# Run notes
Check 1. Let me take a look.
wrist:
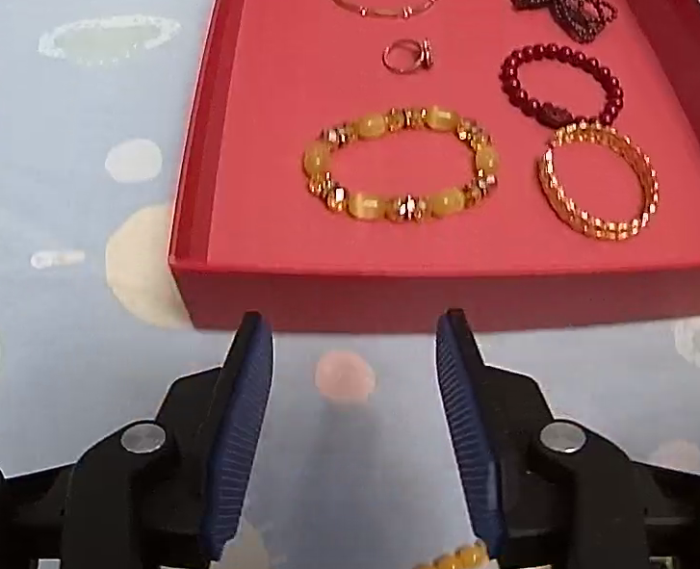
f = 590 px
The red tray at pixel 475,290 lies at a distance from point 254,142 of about 4.5 inches.
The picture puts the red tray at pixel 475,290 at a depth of 6.8 inches.
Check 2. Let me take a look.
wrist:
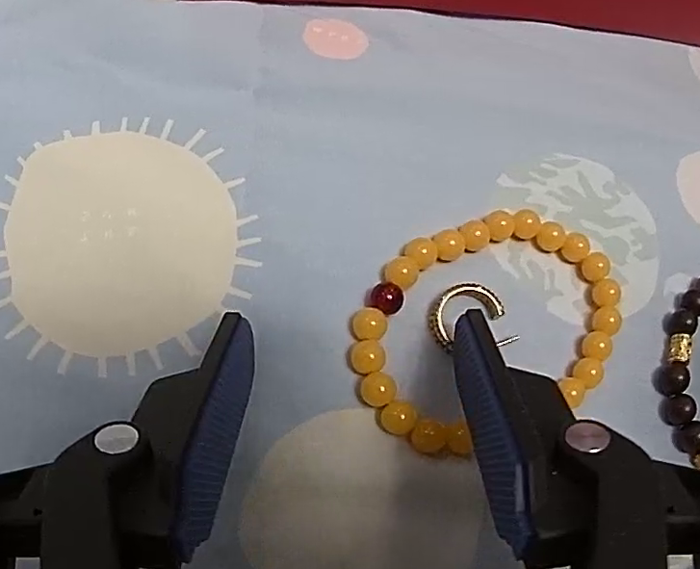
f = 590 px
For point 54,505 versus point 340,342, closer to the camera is point 54,505.
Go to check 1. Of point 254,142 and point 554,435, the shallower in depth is point 554,435.
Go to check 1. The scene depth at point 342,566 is 6.7 inches.
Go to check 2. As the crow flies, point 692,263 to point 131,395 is 5.9 inches.
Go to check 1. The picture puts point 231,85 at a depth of 9.8 inches.
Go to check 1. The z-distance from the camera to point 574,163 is 9.8 inches.
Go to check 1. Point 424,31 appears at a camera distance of 10.9 inches.
